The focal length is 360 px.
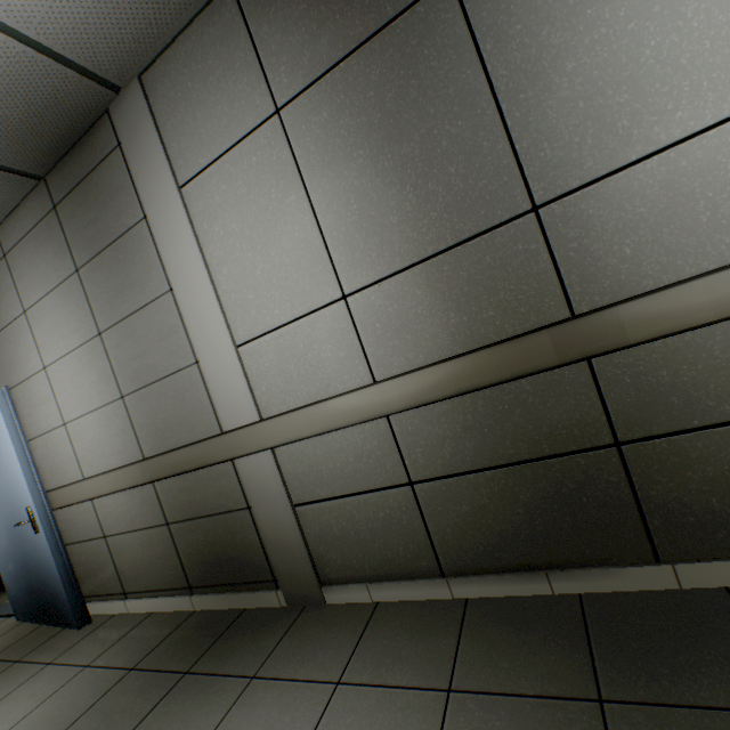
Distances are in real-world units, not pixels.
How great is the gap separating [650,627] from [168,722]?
2.09 meters

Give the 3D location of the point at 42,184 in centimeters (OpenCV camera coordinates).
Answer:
(-235, -132, 267)

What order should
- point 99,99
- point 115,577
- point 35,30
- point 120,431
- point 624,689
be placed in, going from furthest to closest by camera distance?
point 115,577 → point 120,431 → point 99,99 → point 35,30 → point 624,689

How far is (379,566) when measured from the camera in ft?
6.54

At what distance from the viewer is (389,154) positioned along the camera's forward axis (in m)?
1.66

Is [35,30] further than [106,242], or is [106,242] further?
[106,242]

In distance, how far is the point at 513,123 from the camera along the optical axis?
1.45m

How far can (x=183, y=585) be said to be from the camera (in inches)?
105

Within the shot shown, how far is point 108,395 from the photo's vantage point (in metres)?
2.71

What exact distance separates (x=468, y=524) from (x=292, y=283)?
151 centimetres

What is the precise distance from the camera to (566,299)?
1468 millimetres

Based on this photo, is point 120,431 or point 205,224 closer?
point 205,224

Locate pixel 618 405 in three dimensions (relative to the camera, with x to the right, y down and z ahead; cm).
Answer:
(101, 16, 145)

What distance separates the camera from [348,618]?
76.7 inches

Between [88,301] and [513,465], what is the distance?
3.00m

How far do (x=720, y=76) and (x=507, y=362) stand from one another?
1150 millimetres

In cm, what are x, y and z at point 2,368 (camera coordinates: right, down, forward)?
(-322, 4, 325)

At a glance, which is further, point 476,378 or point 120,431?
point 120,431

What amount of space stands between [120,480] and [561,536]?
9.56 feet

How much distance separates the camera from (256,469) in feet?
7.23

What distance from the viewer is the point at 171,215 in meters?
2.19

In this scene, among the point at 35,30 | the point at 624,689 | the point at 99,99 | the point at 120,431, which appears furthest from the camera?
the point at 120,431

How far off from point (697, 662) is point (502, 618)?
0.65 m
